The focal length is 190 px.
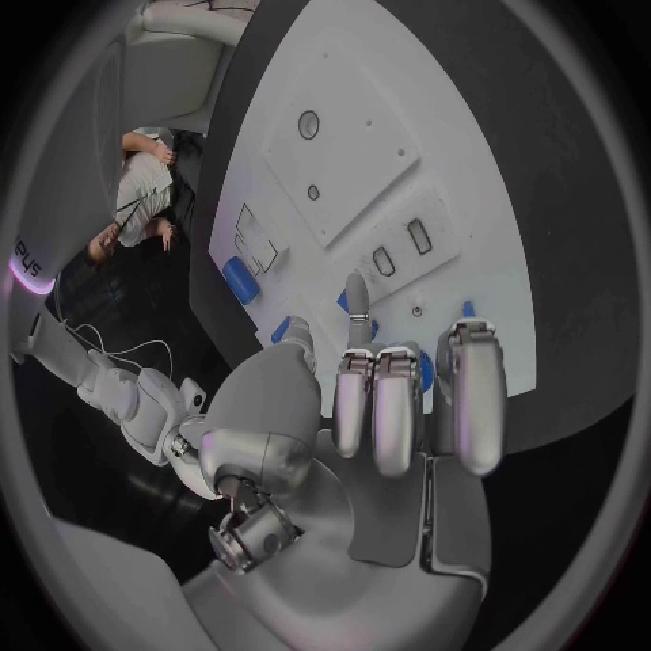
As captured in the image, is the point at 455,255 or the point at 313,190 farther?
the point at 313,190

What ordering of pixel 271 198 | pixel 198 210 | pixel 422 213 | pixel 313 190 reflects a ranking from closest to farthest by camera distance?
pixel 422 213
pixel 313 190
pixel 271 198
pixel 198 210

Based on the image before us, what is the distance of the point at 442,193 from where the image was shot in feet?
0.348

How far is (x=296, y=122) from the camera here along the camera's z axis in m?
0.122

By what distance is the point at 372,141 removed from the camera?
107 millimetres

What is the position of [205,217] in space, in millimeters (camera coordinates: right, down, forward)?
(-215, -153, 260)

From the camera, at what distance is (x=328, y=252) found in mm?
179

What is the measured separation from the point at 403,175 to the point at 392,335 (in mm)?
123

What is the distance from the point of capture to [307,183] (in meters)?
0.146

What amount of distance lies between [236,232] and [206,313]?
30.7 cm

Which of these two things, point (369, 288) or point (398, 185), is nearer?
point (398, 185)

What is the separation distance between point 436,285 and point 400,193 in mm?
67

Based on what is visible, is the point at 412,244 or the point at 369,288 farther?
the point at 369,288

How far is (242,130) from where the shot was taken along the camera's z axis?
0.148 meters

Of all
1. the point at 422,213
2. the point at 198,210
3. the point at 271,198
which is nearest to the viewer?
the point at 422,213

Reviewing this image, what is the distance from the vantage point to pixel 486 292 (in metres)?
0.119

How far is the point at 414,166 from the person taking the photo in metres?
0.107

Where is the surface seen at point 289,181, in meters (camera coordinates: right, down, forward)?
(-0.037, -0.110, 0.152)

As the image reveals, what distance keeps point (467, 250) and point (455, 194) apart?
0.035 metres

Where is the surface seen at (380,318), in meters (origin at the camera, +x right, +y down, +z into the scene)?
(0.053, -0.007, 0.186)

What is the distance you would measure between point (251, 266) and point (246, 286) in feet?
0.084

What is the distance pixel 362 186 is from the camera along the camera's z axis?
0.126m

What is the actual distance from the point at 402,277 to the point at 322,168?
9.9cm
